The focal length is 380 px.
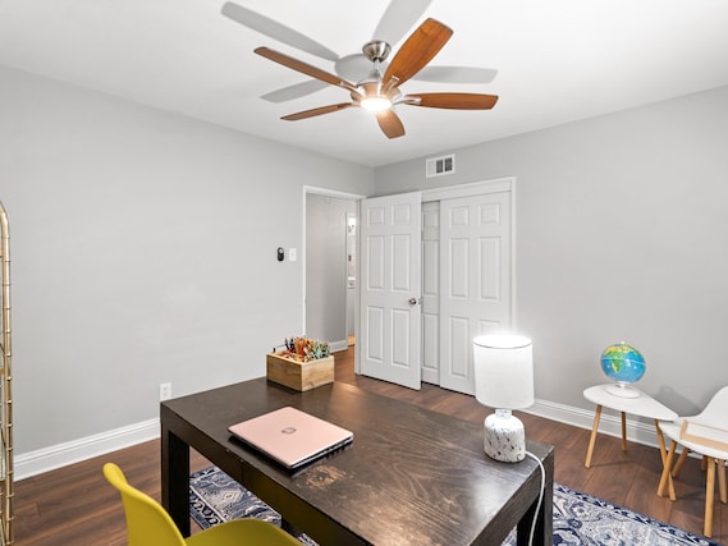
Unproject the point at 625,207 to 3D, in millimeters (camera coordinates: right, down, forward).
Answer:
(1929, -482, 2724)

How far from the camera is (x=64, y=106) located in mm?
2455

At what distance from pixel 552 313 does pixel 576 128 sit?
1.50 metres

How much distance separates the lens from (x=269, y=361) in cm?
177

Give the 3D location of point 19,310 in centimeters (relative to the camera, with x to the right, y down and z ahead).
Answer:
(-202, 22, 231)

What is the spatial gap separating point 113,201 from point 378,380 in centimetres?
294

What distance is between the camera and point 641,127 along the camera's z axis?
8.67 ft

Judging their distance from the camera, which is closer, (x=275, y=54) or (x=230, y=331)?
(x=275, y=54)

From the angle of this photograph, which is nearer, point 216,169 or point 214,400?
point 214,400

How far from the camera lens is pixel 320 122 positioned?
10.0 feet

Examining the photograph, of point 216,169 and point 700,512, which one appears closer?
point 700,512

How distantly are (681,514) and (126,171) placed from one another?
3.90 meters

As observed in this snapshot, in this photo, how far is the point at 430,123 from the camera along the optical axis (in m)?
3.06

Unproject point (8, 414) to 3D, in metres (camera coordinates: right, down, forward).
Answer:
(-1.26, 0.50, 1.39)

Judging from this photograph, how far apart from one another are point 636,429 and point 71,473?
12.4ft

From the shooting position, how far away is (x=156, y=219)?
9.31 ft

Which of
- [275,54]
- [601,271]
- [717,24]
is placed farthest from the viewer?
[601,271]

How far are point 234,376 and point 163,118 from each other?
2103 millimetres

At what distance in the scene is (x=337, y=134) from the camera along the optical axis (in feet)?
11.0

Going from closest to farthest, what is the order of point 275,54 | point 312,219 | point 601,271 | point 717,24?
1. point 275,54
2. point 717,24
3. point 601,271
4. point 312,219

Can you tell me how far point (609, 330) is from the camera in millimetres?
2805

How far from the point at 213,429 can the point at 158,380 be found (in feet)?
6.16

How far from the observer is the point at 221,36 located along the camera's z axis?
6.37 feet
